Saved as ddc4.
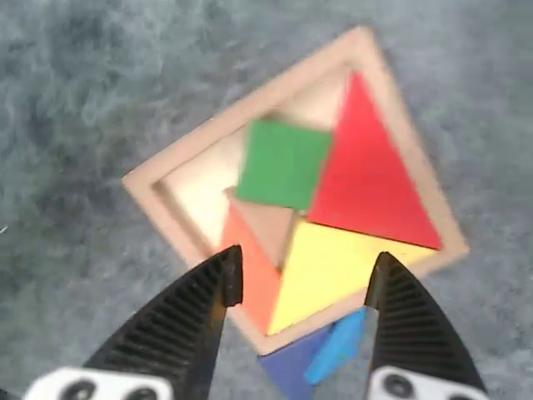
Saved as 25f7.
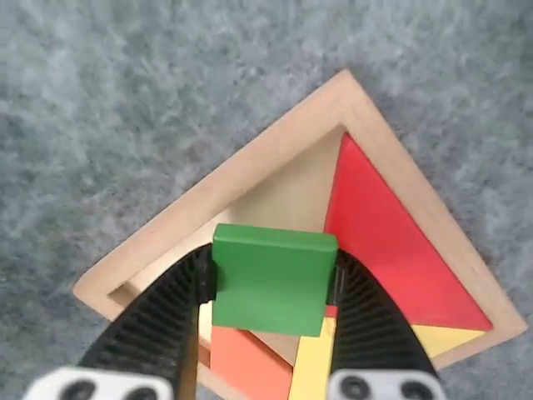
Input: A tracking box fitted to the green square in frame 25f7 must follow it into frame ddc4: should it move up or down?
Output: up
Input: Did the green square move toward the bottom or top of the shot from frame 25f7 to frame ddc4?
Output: top
